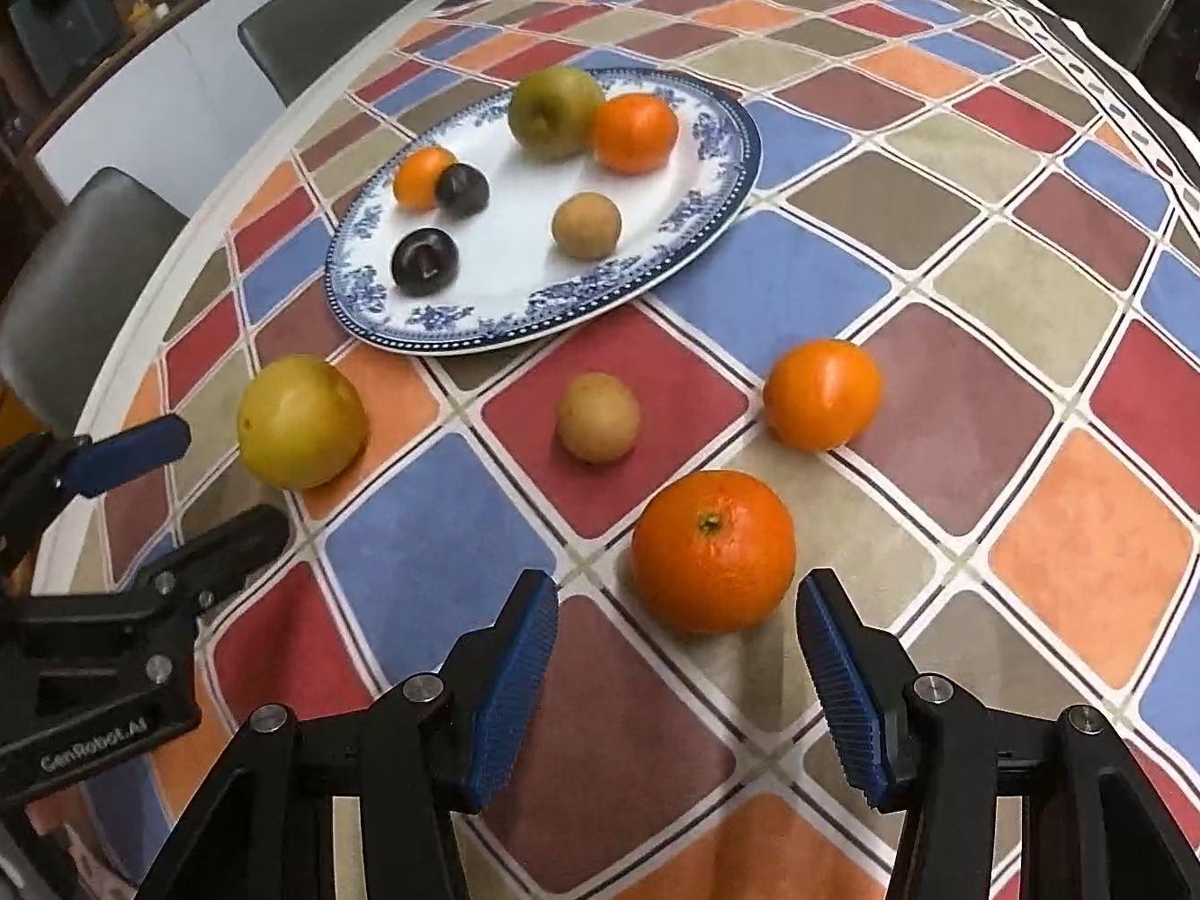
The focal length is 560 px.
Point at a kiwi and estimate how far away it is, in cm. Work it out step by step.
Pixel: (599, 417)
Endpoints: (596, 465), (600, 373)
Apparent size = √((600 - 596)² + (465 - 373)²) = 92 px
Real size ≈ 2.6 cm
Distance from the camera = focal length × real size / apparent size = 560 × 2.6 / 92 = 15.8 cm
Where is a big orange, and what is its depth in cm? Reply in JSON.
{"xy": [714, 552], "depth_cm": 11.9}
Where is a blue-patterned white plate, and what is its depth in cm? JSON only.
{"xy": [489, 327], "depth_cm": 18.4}
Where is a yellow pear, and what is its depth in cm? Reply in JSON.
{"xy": [302, 421], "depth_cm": 14.7}
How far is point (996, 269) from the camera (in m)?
0.19
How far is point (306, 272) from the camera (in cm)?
24.6
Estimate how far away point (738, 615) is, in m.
0.12
